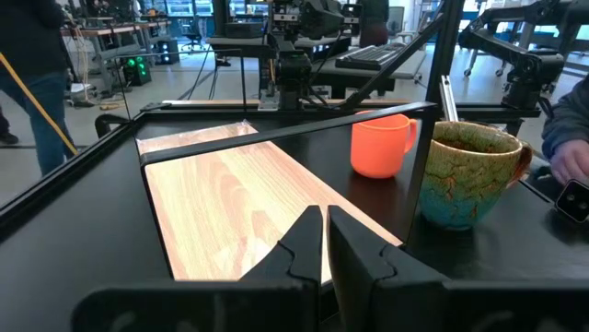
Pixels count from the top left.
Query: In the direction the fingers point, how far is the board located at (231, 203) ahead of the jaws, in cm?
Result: ~22.0 centimetres
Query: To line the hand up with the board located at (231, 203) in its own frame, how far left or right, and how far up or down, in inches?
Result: 3.5 inches to the left, then 4.0 inches down
